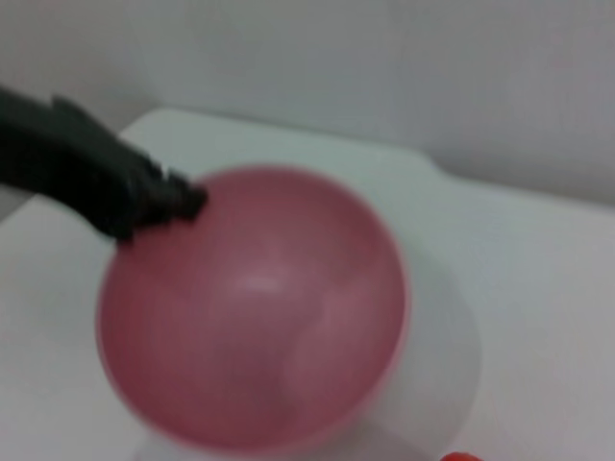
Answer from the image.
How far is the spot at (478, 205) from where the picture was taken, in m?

About 0.453 metres.

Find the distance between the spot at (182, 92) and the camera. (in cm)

That's 66.4 centimetres.

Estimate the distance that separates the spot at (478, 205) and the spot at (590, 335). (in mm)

Roughly 139 millimetres in a straight line.

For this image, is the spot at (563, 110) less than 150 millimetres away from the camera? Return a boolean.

False

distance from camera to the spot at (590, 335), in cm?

34.6 centimetres, roughly.

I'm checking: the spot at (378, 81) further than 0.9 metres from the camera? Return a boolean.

False

